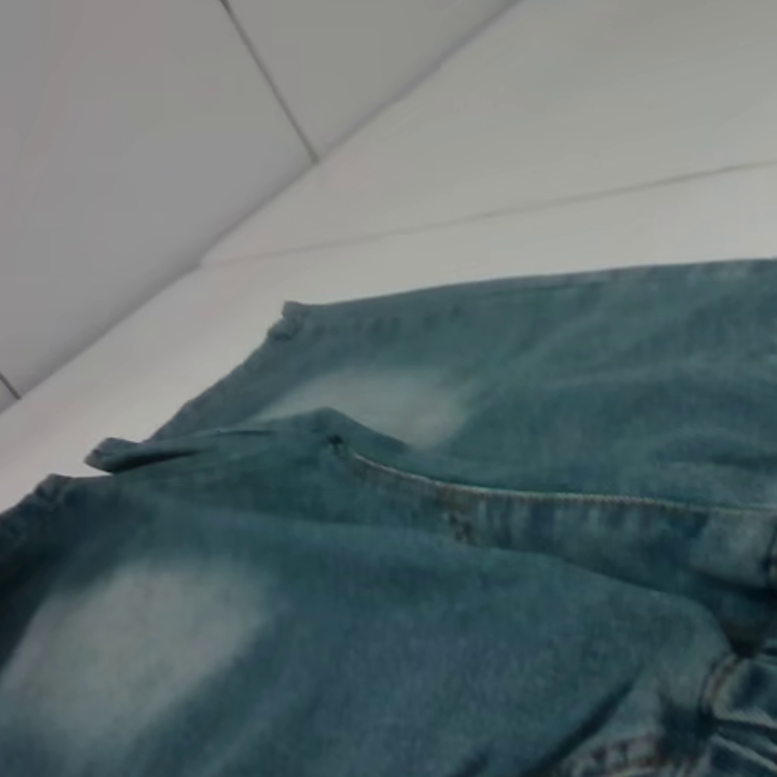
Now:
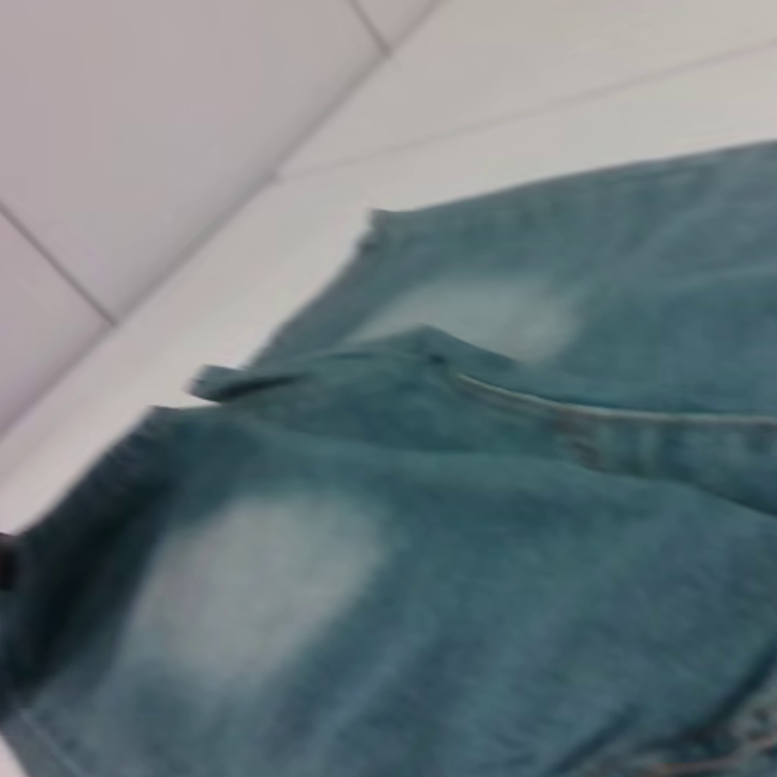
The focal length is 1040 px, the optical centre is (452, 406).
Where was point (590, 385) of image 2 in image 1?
[473, 467]
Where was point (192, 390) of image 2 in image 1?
[90, 461]
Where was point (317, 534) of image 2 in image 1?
[202, 600]
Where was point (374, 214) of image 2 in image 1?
[289, 306]
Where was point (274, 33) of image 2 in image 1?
[207, 136]
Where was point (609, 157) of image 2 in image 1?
[509, 270]
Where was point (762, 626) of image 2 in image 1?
[605, 680]
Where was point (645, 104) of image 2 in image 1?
[545, 227]
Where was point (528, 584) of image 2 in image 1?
[399, 645]
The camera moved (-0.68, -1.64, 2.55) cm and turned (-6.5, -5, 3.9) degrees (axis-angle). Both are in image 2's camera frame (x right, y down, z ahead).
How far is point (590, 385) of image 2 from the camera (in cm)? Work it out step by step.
In image 1: (473, 467)
Lens distortion: small
With the camera's turn undone = (473, 467) rotated by (6.5, 5, -3.9) degrees = (564, 344)
Shift in y = 344 - 385 = -41 px
Pixels from centre = 344 - 406 = -62 px
Depth = (focal length · move down - pixels from centre · move ahead) / shift = (1040 · (-1.64) - (-62) · 2.55) / (-41) = (-1705.6 - (-158.1)) / (-41) = -1547.5 / (-41) = 37.7 cm
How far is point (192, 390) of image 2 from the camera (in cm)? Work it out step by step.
In image 1: (90, 461)
Lens distortion: small
With the camera's turn undone = (90, 461) rotated by (6.5, 5, -3.9) degrees = (190, 364)
Shift in y = 364 - 390 = -26 px
Pixels from centre = 364 - 406 = -42 px
Depth = (focal length · move down - pixels from centre · move ahead) / shift = (1040 · (-1.64) - (-42) · 2.55) / (-26) = (-1705.6 - (-107.1)) / (-26) = -1598.5 / (-26) = 61.5 cm
